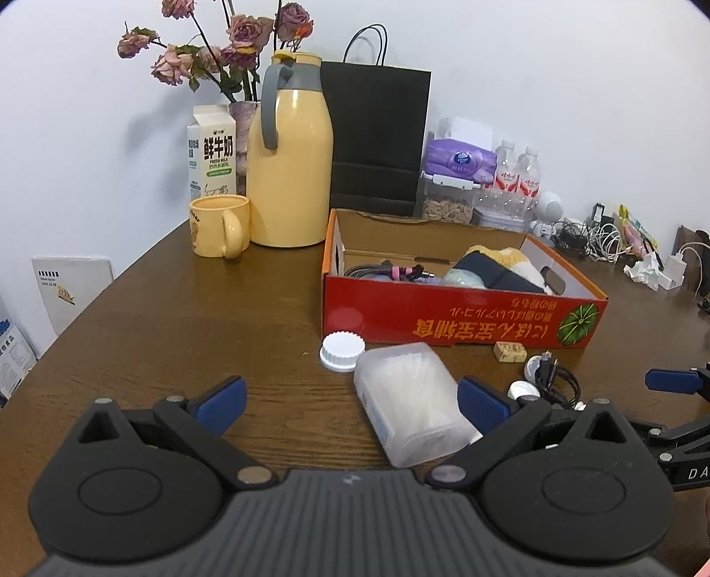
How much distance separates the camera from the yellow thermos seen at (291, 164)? 454 mm.
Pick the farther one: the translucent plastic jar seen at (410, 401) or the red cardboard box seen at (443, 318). The red cardboard box.
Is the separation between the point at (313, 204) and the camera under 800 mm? Yes.
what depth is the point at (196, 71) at 440 mm.
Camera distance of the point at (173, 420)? 76 mm.
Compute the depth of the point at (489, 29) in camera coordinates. 524 mm.
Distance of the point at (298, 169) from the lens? 462 mm.
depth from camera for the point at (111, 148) 626 mm.
